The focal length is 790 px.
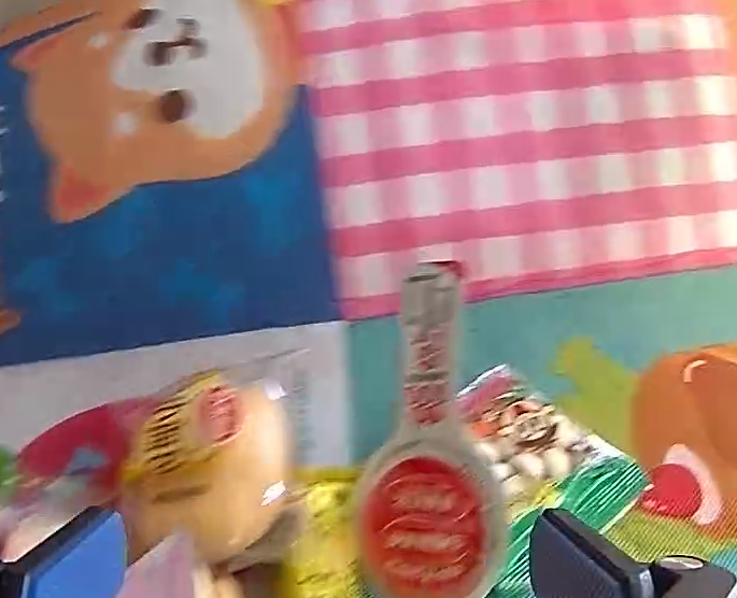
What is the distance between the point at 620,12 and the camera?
0.34 metres

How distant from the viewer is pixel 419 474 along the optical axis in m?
0.25

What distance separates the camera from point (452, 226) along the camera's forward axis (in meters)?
0.34

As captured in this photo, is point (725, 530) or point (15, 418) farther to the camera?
point (15, 418)

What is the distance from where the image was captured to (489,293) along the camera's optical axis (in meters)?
0.34

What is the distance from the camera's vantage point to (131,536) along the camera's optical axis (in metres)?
0.24

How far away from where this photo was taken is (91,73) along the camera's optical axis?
0.37 metres

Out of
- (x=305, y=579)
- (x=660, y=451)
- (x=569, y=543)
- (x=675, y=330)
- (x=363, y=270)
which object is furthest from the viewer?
(x=363, y=270)

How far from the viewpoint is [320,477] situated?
290 millimetres

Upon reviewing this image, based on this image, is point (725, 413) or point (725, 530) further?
point (725, 413)

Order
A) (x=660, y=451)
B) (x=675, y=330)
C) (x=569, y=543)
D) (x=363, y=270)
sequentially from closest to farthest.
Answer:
(x=569, y=543), (x=660, y=451), (x=675, y=330), (x=363, y=270)

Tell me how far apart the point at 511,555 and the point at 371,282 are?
14.1cm

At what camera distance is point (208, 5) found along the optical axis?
37.3cm

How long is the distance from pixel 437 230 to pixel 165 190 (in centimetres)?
12.3

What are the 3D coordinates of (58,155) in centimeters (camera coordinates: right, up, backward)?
(-14.7, 6.9, -35.8)

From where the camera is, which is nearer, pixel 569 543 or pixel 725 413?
pixel 569 543

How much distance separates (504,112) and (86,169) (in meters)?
0.19

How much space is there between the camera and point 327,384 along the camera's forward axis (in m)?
0.33

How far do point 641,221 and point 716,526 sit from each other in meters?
0.14

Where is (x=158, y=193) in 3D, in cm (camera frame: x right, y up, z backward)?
(-9.4, 4.8, -35.1)

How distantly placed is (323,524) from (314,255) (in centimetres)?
13.1

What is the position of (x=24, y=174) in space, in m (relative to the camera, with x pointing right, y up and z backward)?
(-0.165, 0.061, -0.358)

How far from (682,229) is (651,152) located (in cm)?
3.7
